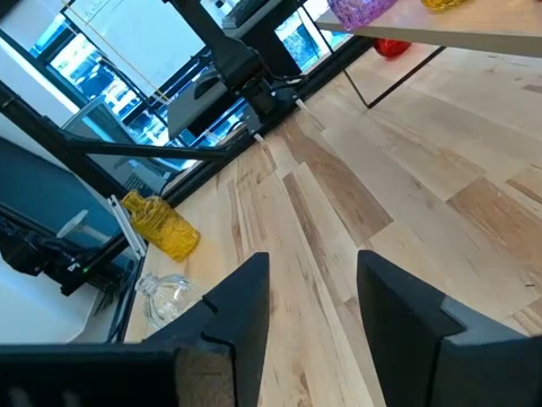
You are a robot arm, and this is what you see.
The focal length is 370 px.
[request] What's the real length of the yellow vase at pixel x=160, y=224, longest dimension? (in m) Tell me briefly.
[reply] I'd guess 0.134 m.
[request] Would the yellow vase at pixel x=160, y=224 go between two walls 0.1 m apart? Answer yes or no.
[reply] Yes.
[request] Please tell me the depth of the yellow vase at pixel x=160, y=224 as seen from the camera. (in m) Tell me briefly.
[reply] Depth: 0.568 m.
